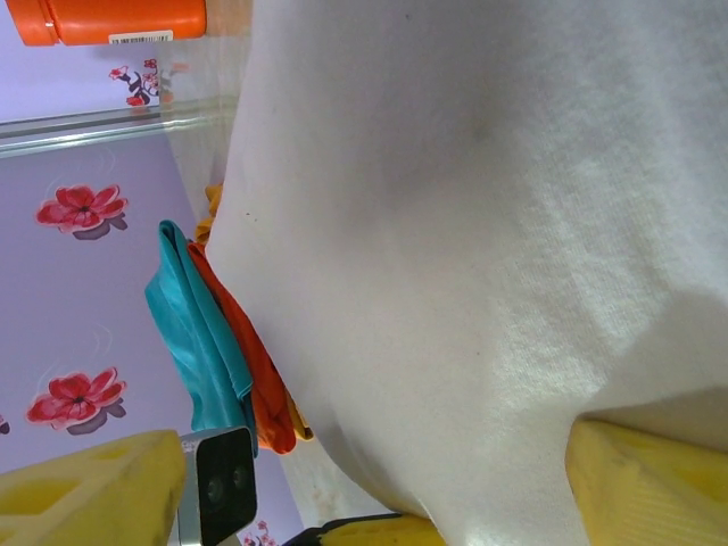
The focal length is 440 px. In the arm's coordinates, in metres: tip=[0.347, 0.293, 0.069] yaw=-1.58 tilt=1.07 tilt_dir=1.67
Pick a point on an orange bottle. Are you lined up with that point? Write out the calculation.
Orange bottle: pixel (43, 22)
Going straight down, the gripper lands at: (523, 375)
Gap right in the image ≈ -0.296 m
Gap up in the image ≈ 0.082 m
Image right, in the arm's axes = (cos(yaw), sin(yaw)) = (cos(-1.58), sin(-1.58)) = (-0.009, -1.000)
Image up, in the arm's axes = (-sin(yaw), cos(yaw)) = (1.000, -0.009)
Move = gap right × image right + gap up × image up = -0.296 × (-0.009, -1.000) + 0.082 × (1.000, -0.009) = (0.085, 0.295) m
Goal = tip + move = (0.347, 0.293) + (0.085, 0.295) = (0.432, 0.588) m
Length of the move = √(0.085² + 0.295²) = 0.307 m
Lined up (within 0.02 m)? 0.307 ≥ 0.02, so no
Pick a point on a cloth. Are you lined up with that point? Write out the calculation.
Cloth: pixel (196, 332)
Going straight down, the gripper lands at: (523, 375)
Gap right in the image ≈ -0.269 m
Gap up in the image ≈ -0.140 m (measured in the arm's xy plane; from this camera angle, the point appears above the landing spot)
Image right, in the arm's axes = (cos(yaw), sin(yaw)) = (cos(-1.58), sin(-1.58)) = (-0.009, -1.000)
Image up, in the arm's axes = (-sin(yaw), cos(yaw)) = (1.000, -0.009)
Move = gap right × image right + gap up × image up = -0.269 × (-0.009, -1.000) + (-0.140) × (1.000, -0.009) = (-0.138, 0.270) m
Goal = tip + move = (0.347, 0.293) + (-0.138, 0.270) = (0.209, 0.563) m
Length of the move = √((-0.138)² + 0.270²) = 0.303 m
Lined up (within 0.02 m)? 0.303 ≥ 0.02, so no
